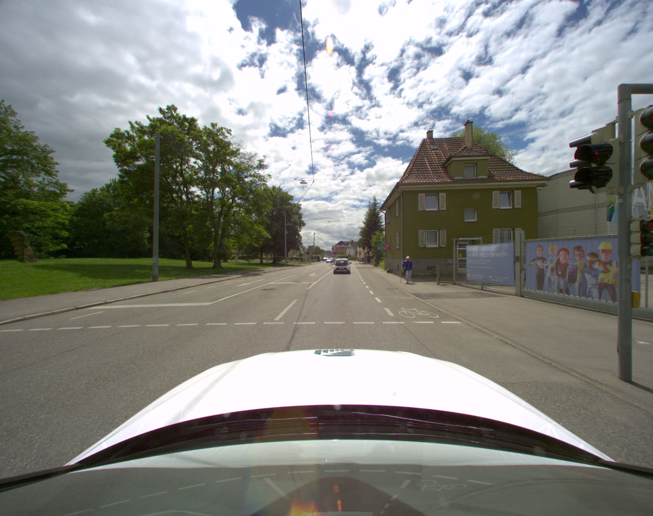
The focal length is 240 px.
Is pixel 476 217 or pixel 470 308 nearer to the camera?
pixel 470 308

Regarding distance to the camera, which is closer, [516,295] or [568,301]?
[568,301]

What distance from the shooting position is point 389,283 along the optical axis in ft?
47.5

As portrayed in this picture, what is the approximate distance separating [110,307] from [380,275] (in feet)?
54.7

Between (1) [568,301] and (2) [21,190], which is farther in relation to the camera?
(2) [21,190]

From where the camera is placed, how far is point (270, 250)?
47796 mm

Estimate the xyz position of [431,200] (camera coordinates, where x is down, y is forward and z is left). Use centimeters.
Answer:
(-511, 2269, -930)

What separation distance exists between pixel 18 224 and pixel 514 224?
63.7 metres

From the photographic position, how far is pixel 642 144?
264 centimetres

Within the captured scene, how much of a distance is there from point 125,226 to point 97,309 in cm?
1863

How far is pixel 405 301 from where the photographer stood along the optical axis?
847 cm

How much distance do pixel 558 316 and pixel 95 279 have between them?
73.1 feet

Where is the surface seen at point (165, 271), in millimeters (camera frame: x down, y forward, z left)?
(1370, 22267, 15081)

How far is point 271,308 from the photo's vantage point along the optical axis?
7.55m

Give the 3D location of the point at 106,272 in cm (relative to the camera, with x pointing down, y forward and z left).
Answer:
(122, 1912, 1761)

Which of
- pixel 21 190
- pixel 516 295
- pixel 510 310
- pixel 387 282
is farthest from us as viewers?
pixel 21 190

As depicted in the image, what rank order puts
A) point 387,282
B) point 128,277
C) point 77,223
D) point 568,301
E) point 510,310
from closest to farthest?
1. point 510,310
2. point 568,301
3. point 387,282
4. point 128,277
5. point 77,223

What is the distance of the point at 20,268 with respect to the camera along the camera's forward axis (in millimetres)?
17038

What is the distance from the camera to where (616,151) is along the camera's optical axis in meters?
3.02

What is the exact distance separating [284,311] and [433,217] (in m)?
15.3

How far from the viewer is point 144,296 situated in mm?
11187

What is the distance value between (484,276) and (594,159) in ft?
28.1

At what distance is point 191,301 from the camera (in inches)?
372
